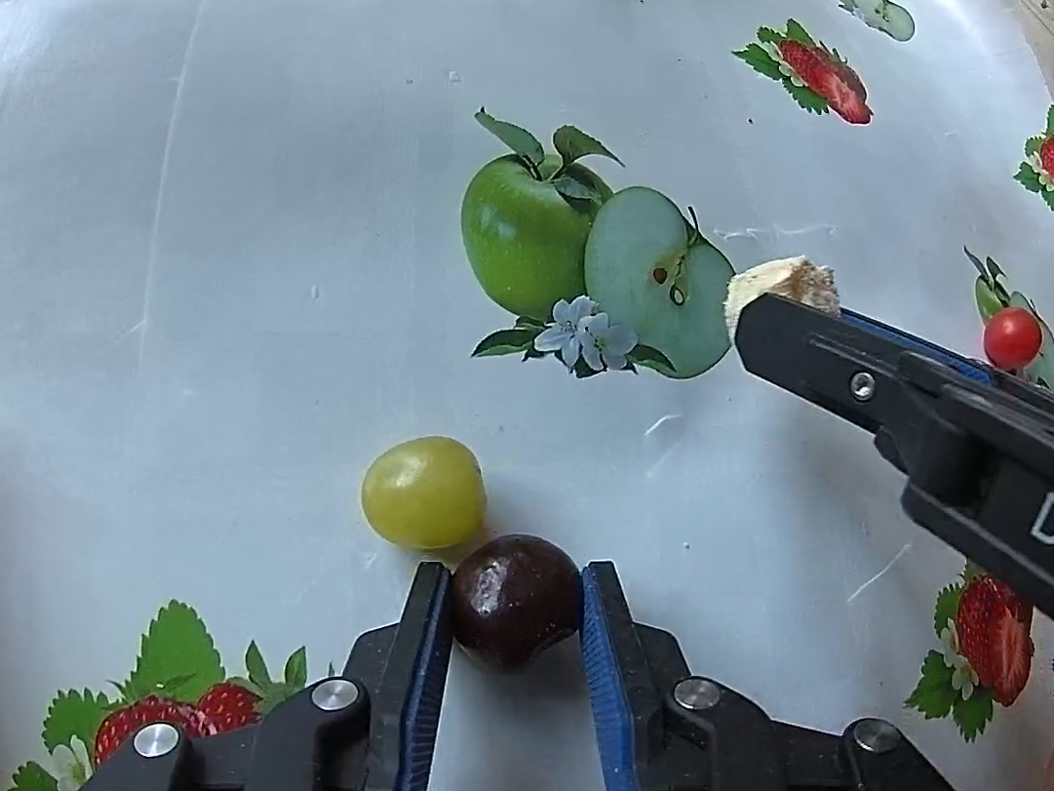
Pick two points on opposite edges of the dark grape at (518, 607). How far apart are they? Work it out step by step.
Real span ≈ 2.5 cm
Edge pixels: (481, 546), (544, 650)
Span in pixels = √((544 - 481)² + (650 - 546)²) = 122 px
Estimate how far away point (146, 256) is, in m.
0.127
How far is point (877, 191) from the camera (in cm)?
22.1
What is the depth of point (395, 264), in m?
0.146
